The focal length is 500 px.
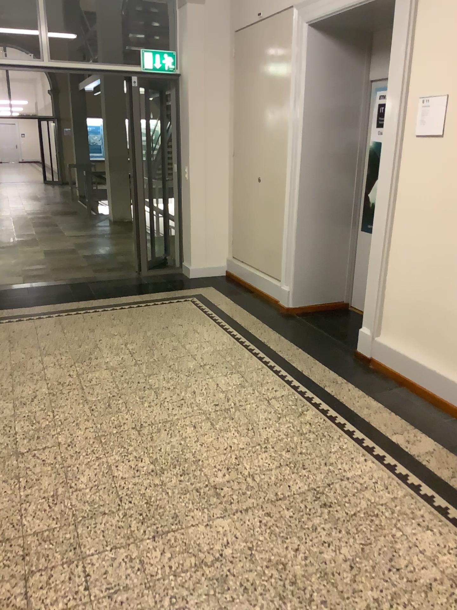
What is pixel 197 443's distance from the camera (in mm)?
2609

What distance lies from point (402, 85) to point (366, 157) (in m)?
1.38

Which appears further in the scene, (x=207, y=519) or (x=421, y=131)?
(x=421, y=131)

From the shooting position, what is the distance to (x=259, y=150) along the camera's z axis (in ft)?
15.8

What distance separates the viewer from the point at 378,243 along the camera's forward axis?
11.0 feet

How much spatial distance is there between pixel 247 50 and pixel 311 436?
3816 mm

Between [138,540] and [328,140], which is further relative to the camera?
[328,140]

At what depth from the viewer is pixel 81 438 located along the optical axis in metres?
2.63

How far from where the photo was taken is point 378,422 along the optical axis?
9.22ft

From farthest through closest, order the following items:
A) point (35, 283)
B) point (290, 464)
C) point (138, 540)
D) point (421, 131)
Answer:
point (35, 283)
point (421, 131)
point (290, 464)
point (138, 540)

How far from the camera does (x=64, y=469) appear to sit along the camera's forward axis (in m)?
2.38

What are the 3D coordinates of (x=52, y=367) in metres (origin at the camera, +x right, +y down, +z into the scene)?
(-1.20, 0.47, 3.44)

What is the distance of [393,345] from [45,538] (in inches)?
92.6

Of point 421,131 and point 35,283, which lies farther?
point 35,283

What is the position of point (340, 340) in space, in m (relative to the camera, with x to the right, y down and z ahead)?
(0.89, 0.33, 3.96)

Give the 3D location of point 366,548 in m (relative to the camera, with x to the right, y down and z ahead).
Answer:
(0.54, 0.96, 1.95)

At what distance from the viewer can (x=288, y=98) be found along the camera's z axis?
4.16 meters

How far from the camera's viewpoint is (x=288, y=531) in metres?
2.03

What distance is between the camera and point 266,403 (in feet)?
9.94

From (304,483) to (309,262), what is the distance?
2.51 metres

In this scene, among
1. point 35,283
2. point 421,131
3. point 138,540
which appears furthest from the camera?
point 35,283

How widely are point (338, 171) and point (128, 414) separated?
2.78m

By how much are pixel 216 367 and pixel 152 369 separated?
44cm
